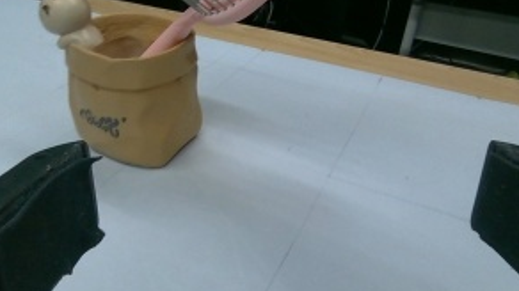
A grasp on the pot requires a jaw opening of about 3.0 inches.
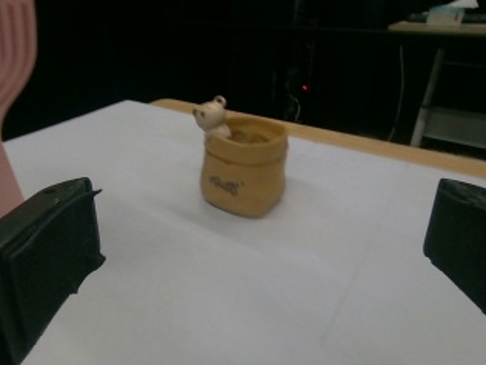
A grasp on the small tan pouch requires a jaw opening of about 2.9 inches.
